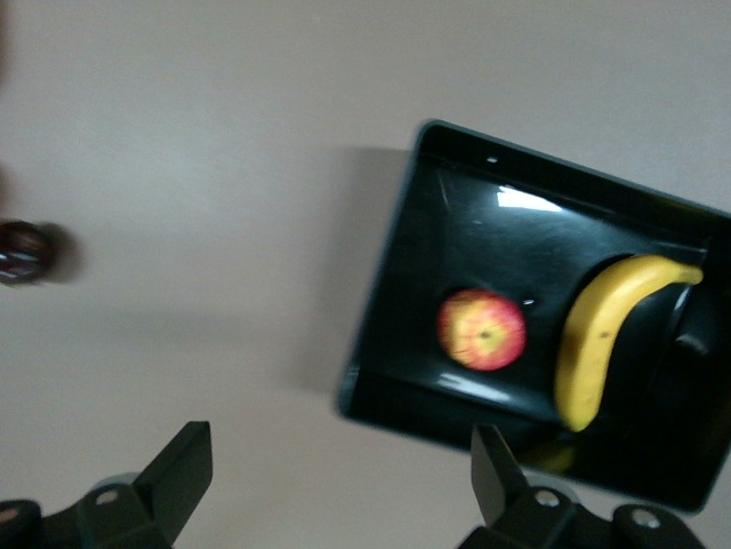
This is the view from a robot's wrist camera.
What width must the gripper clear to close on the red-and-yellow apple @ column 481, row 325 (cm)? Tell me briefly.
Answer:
Close to 7.5 centimetres.
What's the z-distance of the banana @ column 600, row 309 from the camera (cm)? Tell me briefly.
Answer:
I'd estimate 40.2 centimetres.
